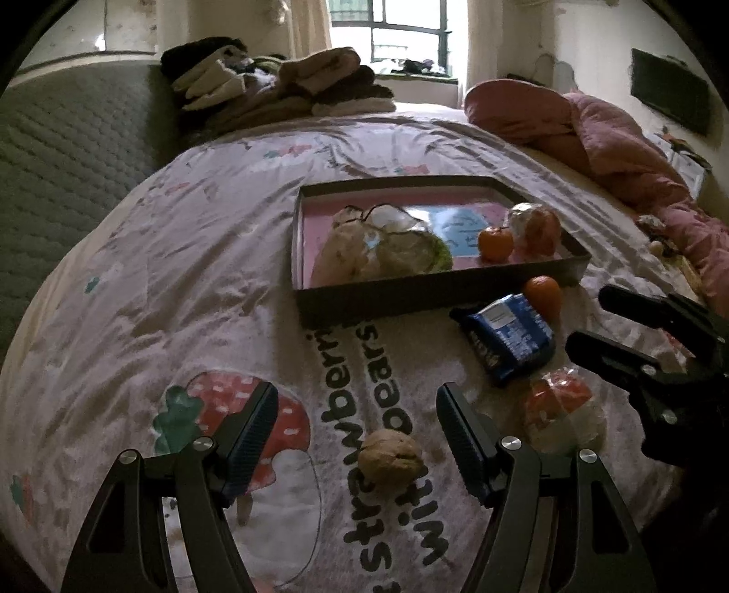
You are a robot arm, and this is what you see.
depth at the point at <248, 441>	8.3 cm.
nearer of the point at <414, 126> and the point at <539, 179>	The point at <539, 179>.
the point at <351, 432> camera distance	15.7 cm.
